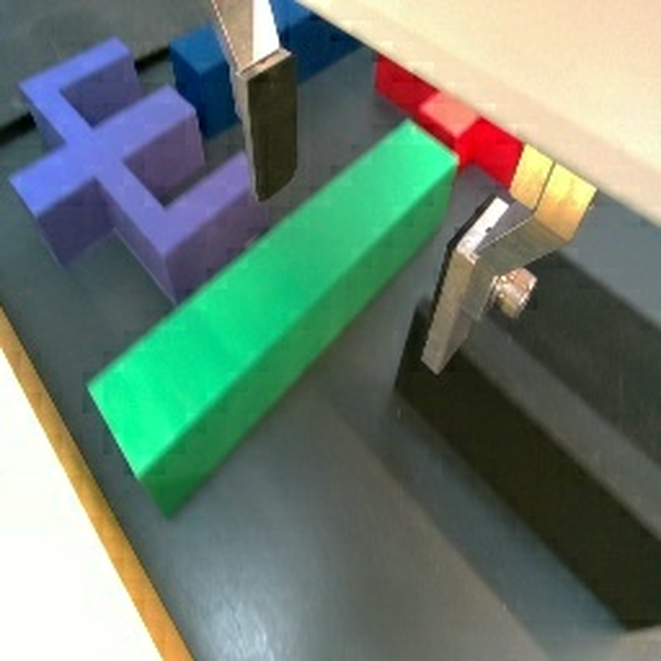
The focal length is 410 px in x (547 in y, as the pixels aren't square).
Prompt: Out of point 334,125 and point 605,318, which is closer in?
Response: point 605,318

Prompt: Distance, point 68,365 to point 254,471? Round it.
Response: 10 centimeters

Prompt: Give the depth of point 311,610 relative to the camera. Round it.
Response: 16 centimeters

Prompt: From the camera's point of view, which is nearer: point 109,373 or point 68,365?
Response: point 109,373

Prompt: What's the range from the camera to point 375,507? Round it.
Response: 17 centimeters

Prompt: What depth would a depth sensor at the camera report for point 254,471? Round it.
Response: 18 centimeters

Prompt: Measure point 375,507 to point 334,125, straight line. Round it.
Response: 21 centimeters

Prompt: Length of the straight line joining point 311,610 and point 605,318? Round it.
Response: 16 centimeters

